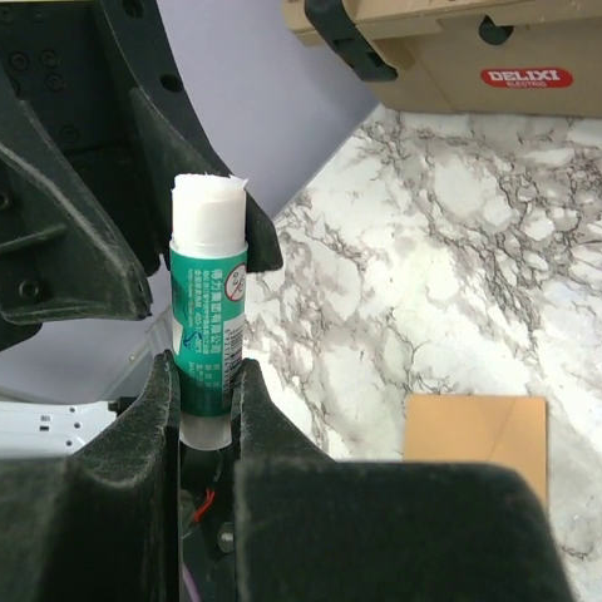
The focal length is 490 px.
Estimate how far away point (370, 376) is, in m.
0.480
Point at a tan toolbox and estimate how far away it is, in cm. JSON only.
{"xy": [539, 57], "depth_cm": 37.2}
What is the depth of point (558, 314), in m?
0.382
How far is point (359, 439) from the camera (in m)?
0.463
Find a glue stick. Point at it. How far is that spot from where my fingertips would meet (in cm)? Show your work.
Where the fingertips would meet: at (219, 369), depth ≈ 14.9 cm
Glue stick: at (207, 243), depth ≈ 11.3 cm
Forward = object depth - fingertip depth = 11.3 - 14.9 = -3.6 cm
Right of the fingertips ≈ -0.1 cm
Down from the fingertips ≈ -3.3 cm
Total distance = √(forward² + right² + down²) = √((-3.6)² + (-0.1)² + (-3.3)²) = 4.9 cm
